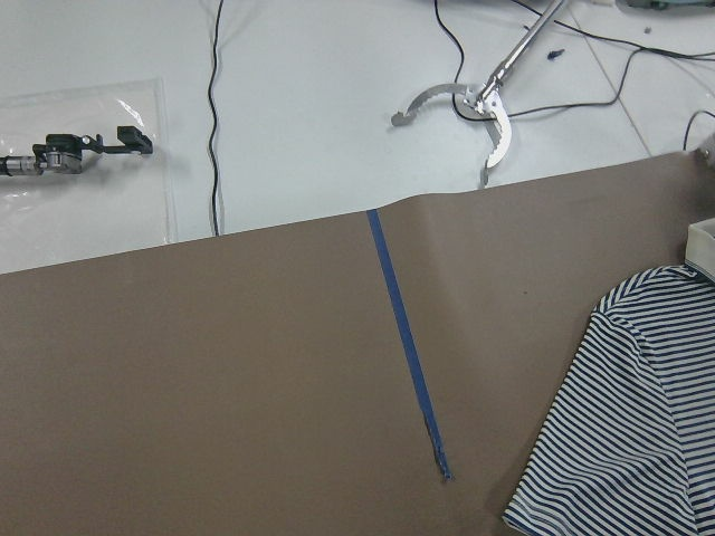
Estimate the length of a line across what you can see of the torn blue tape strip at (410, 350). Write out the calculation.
Physical span ~ 25.0 cm
Opposite edges: (371, 210), (446, 478)
Span in the image = sqrt((446 - 371)**2 + (478 - 210)**2) = 278 px
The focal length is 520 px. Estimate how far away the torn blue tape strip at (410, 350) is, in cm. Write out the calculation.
Distance from the camera = focal length * physical span / span in the image = 520 * 25.0 / 278 = 46.8 cm
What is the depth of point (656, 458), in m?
0.427
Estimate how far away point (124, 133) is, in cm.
58.5
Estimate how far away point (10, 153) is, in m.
0.636
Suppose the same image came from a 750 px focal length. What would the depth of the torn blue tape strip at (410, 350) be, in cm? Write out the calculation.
Distance from the camera = focal length * physical span / span in the image = 750 * 25.0 / 278 = 67.4 cm
